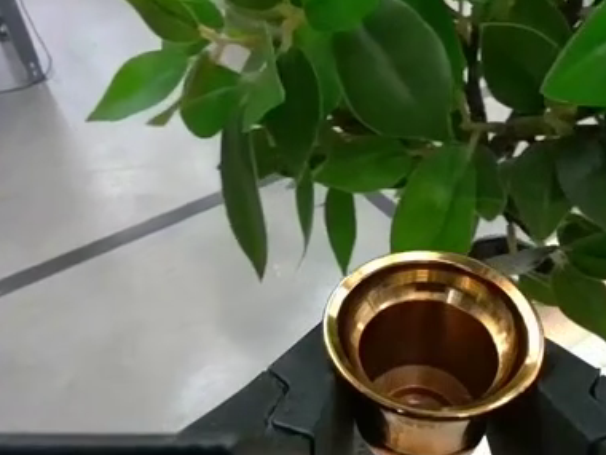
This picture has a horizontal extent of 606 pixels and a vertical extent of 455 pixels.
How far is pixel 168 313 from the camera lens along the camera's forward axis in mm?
1778

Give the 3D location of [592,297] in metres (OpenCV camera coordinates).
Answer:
(0.107, 0.026, 0.179)

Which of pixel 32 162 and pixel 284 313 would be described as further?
pixel 32 162

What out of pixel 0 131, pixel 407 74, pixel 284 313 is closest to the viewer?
pixel 407 74

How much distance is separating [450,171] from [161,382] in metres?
1.56

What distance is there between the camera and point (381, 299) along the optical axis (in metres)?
0.09

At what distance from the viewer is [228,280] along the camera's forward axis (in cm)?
189.9

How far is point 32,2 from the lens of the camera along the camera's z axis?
3.71 metres

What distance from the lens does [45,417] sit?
147.9cm

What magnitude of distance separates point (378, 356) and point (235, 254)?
1934 millimetres

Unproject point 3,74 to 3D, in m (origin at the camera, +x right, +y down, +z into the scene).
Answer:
(-1.548, -0.797, 2.941)

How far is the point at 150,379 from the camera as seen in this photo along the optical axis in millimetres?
1574

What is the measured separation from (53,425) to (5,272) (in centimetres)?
68.1

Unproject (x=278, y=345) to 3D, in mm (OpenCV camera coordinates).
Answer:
(-76, 379, 1667)

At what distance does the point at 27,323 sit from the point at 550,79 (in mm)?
1902

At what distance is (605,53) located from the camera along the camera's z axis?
0.11m

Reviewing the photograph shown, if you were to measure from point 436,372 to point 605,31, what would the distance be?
0.08 m

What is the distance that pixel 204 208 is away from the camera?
7.238ft

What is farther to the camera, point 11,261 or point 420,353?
point 11,261

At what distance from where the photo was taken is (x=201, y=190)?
230.5 centimetres

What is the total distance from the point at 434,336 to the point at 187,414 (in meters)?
1.51

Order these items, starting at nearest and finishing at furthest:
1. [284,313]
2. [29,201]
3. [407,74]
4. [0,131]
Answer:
[407,74], [284,313], [29,201], [0,131]
